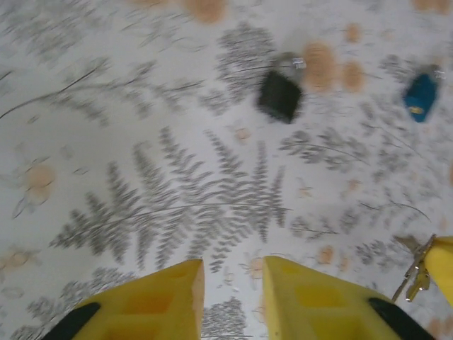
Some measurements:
To make the small blue padlock located at (420, 95) bump the dark padlock located at (280, 92) by a sideways shove, should the shove go rightward or leftward, as the camera sees it?
Leftward.
Viewed from the camera, which direction does the small blue padlock located at (420, 95) move if it trades places with the dark padlock located at (280, 92): left or right?
Left.
